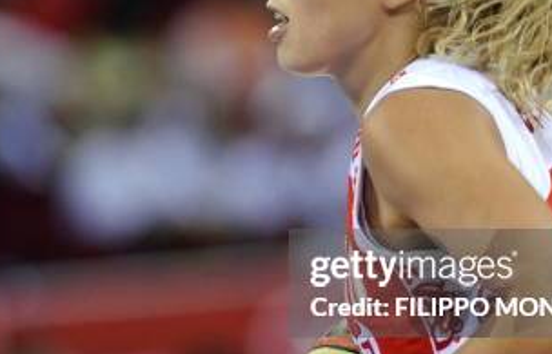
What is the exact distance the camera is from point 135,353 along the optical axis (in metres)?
15.2

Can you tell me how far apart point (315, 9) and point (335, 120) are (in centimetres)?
1344

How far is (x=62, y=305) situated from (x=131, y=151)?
4144mm

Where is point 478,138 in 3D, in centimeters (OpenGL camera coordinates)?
(30, 6, -595)

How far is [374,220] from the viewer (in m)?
6.24

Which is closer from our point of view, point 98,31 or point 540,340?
point 540,340

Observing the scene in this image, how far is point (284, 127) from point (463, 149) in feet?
46.2

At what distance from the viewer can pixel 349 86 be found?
22.2ft

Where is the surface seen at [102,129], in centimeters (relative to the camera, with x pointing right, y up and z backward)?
(-86, 23, -1955)

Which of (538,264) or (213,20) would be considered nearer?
(538,264)

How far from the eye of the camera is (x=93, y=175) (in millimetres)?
19079

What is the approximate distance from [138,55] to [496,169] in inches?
576

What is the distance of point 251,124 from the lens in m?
20.0

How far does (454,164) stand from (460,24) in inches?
30.0

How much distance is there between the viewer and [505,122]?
6142 millimetres

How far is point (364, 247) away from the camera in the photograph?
6325mm

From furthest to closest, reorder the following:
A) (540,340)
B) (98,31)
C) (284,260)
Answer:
(98,31)
(284,260)
(540,340)

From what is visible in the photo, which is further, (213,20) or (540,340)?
(213,20)

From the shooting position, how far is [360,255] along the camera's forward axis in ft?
21.0

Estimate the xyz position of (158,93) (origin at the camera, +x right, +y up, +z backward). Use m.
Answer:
(-0.59, 0.42, -20.12)

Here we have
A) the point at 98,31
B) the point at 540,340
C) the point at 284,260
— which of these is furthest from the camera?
the point at 98,31

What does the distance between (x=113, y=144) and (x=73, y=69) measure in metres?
0.70

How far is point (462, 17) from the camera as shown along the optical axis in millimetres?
6605
